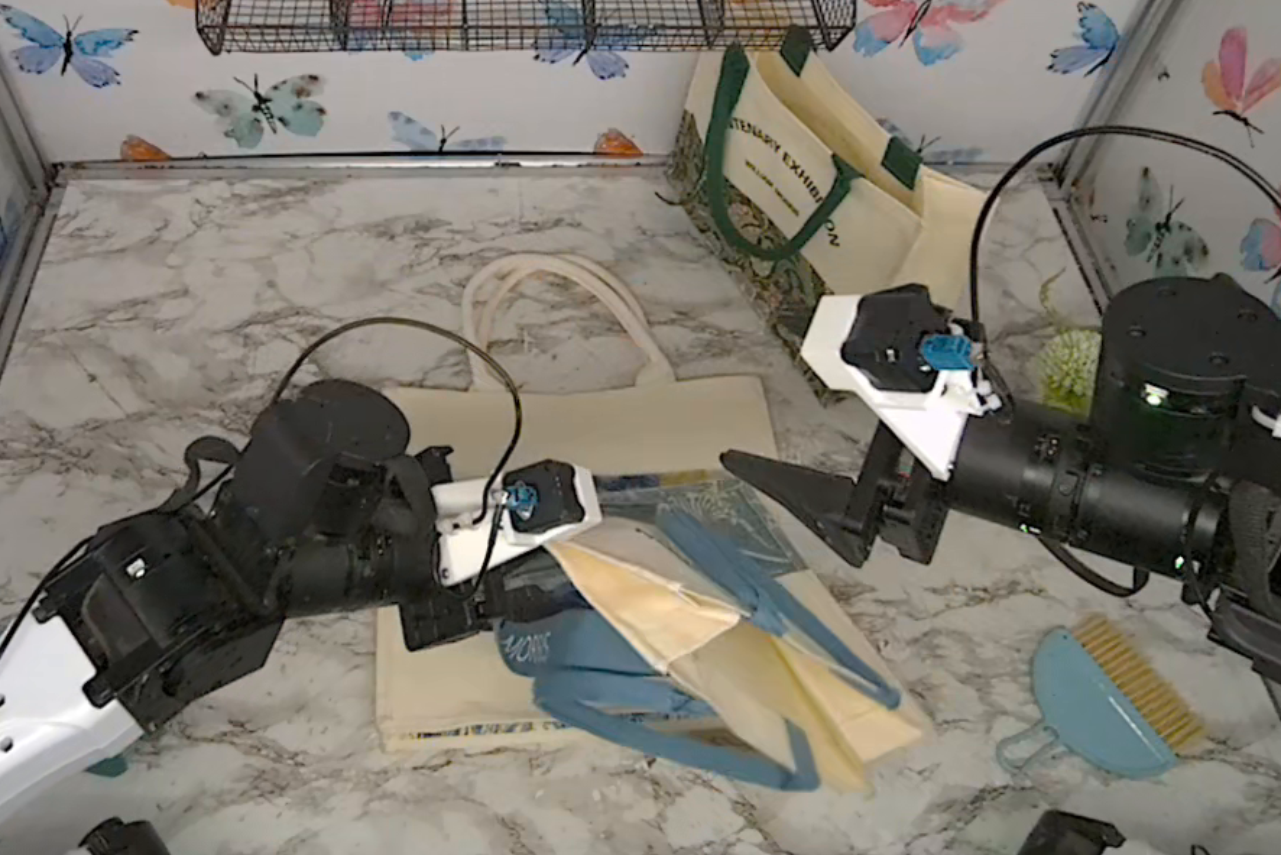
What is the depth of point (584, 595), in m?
0.586
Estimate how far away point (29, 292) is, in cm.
113.8
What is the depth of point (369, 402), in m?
0.531
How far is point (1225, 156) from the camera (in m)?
0.337
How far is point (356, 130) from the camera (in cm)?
125.6
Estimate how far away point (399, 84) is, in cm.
119.0
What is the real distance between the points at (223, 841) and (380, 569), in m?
0.389
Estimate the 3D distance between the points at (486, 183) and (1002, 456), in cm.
82.8
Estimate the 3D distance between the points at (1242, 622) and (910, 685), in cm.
51.5
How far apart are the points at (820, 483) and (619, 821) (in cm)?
46.0
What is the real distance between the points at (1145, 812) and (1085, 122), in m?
0.711
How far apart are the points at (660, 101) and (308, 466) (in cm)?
80.5
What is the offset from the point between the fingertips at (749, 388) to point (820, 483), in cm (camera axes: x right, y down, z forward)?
1.5, 3.5, -7.0
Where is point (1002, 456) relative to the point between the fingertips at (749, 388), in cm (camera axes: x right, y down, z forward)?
8.8, 2.0, -8.8
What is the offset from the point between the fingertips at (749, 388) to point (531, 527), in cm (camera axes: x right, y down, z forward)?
-11.1, 6.7, -1.4
